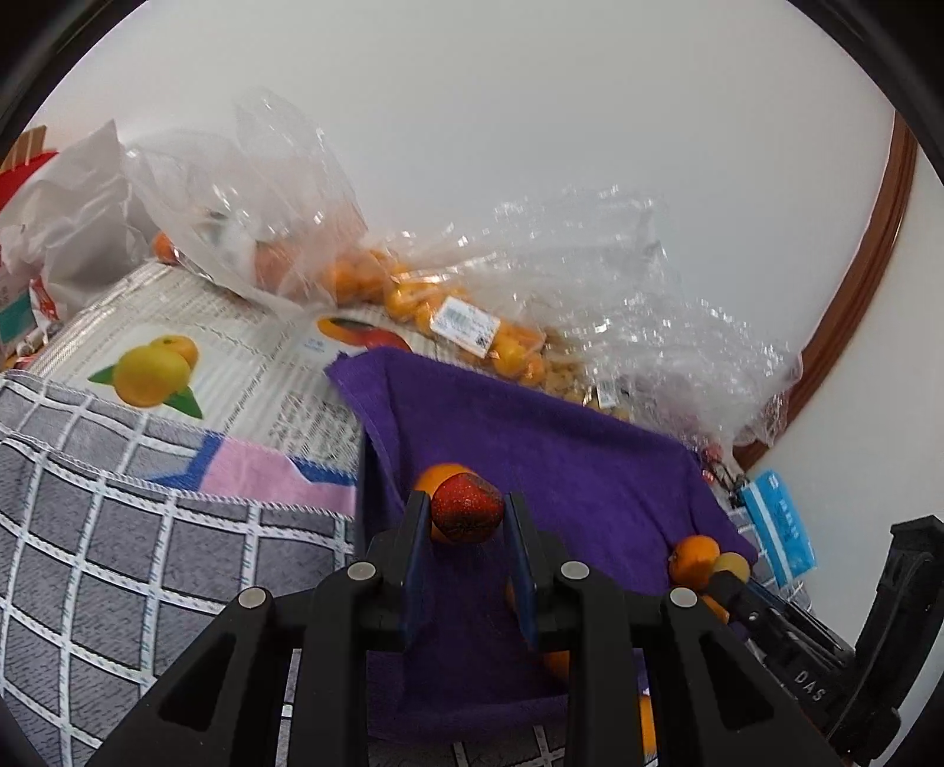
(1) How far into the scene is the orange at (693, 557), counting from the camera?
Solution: Maybe 20.9 centimetres.
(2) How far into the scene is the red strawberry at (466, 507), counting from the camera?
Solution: Maybe 11.4 centimetres.
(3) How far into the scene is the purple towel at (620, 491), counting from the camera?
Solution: Maybe 28.0 centimetres.
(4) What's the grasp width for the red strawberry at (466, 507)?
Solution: 2.4 centimetres wide.
